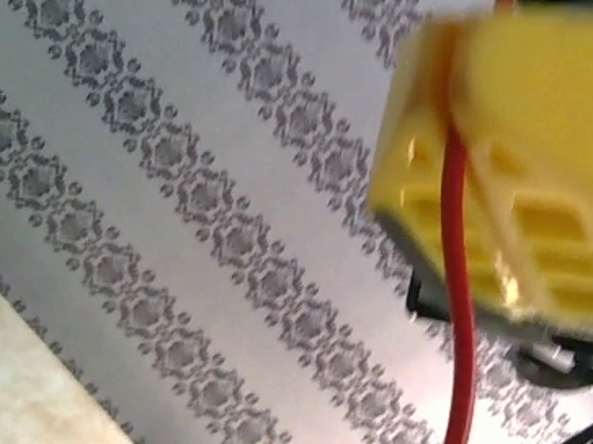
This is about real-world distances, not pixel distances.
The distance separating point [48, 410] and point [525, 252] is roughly 586 mm.
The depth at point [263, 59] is 674 mm.
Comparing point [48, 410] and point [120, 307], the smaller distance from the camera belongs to point [48, 410].
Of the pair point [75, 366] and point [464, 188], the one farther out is point [75, 366].
